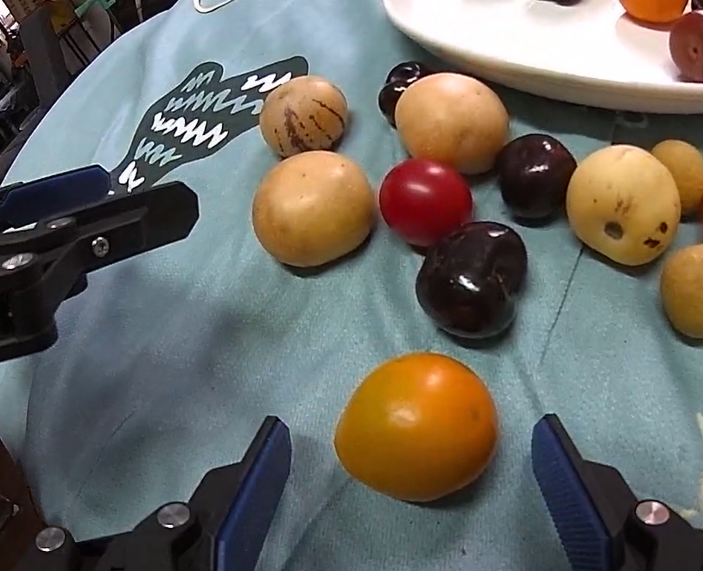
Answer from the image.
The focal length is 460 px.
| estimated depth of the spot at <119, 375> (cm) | 17.4 |
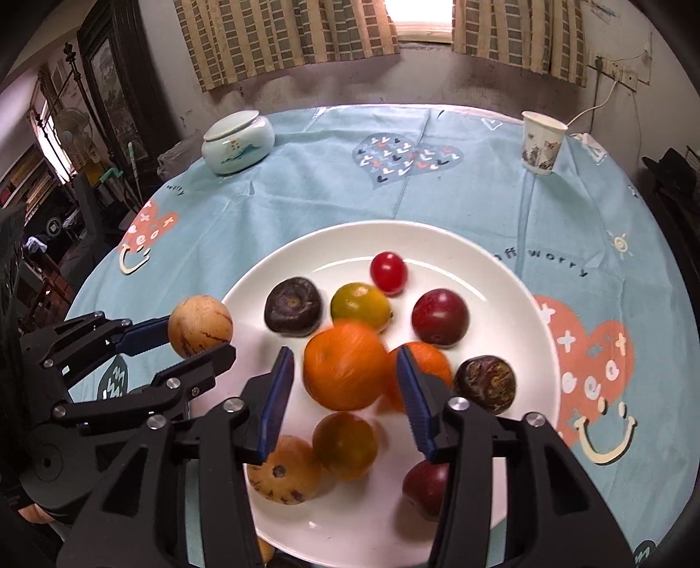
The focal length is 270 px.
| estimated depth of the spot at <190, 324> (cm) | 13.0 |
